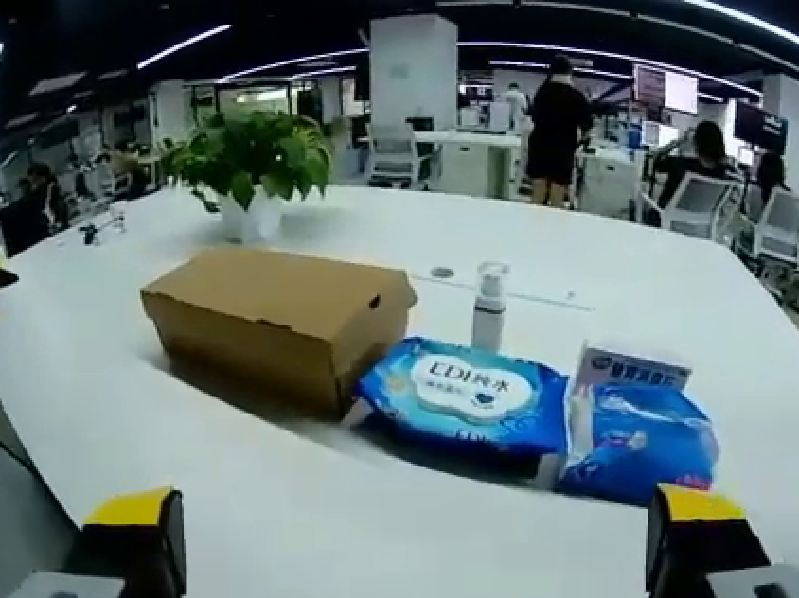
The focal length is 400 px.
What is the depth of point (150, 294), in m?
0.405
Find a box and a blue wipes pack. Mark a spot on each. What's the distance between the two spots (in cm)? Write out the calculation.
Box: pixel (286, 326), depth ≈ 33.4 cm
Blue wipes pack: pixel (455, 394), depth ≈ 33.3 cm
Offset across the image ≈ 15.6 cm
Depth offset = 33.4 − 33.3 = 0.1 cm
Straight-line distance = √(offset across the image² + depth offset²) = √(15.6² + 0.1²) = 15.6 cm
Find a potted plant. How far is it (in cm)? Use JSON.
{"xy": [245, 165], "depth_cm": 69.5}
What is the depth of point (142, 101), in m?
4.752
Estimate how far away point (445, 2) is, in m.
4.101
